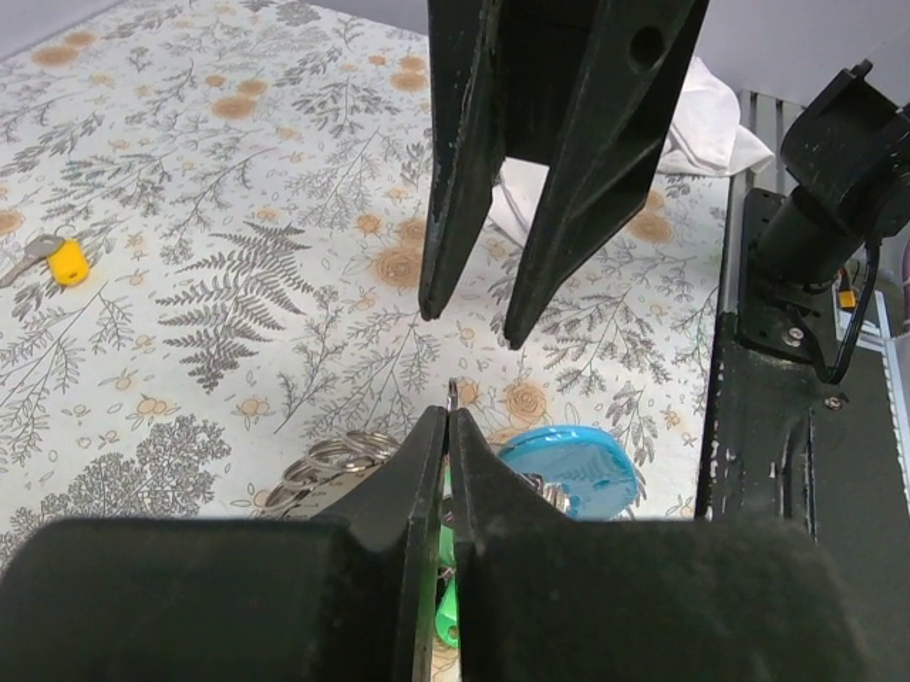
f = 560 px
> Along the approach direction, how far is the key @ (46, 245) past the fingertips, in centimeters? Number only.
22.5
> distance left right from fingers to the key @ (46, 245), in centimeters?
left by 28.9
